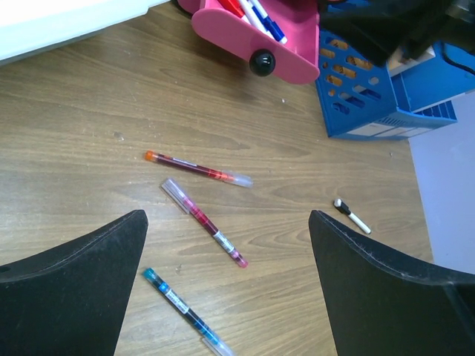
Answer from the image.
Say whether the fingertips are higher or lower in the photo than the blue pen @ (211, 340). Higher.
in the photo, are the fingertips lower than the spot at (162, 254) No.
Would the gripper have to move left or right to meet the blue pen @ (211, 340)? Left.
